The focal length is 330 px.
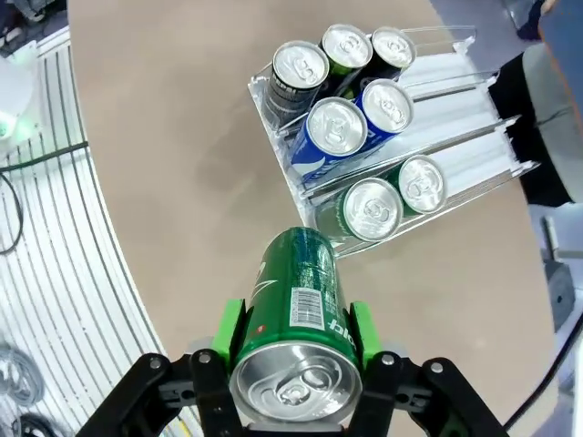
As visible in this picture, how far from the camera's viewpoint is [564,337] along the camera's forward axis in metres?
1.444

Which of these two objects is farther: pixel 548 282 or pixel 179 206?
pixel 548 282

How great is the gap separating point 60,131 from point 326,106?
500 mm

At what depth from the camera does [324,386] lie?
10.1 centimetres

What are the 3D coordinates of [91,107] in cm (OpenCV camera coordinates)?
(-26.6, -15.9, 35.9)

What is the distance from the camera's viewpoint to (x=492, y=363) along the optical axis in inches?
16.81

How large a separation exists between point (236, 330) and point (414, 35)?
0.517 m

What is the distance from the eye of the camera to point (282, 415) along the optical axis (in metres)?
0.103

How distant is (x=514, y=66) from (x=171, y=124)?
659 millimetres

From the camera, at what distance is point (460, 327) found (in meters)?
0.419

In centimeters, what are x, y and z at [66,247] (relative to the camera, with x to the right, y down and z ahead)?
(-38.1, 3.4, 46.5)

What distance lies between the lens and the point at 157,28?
377mm

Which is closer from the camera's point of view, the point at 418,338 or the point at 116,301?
the point at 418,338

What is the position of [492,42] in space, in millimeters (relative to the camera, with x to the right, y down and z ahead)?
(1264, -1161, 1539)

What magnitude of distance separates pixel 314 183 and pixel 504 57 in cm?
202.3

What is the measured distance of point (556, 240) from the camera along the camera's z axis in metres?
1.487

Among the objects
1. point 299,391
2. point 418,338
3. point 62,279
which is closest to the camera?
point 299,391

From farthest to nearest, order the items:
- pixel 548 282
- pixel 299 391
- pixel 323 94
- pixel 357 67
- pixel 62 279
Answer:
pixel 548 282
pixel 62 279
pixel 323 94
pixel 357 67
pixel 299 391

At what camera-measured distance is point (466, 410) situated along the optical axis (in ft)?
0.250

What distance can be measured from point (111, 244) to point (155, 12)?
14.57 inches

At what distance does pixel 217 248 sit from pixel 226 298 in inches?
2.37

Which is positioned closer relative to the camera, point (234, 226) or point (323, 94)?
point (323, 94)

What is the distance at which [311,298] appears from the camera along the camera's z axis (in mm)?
123
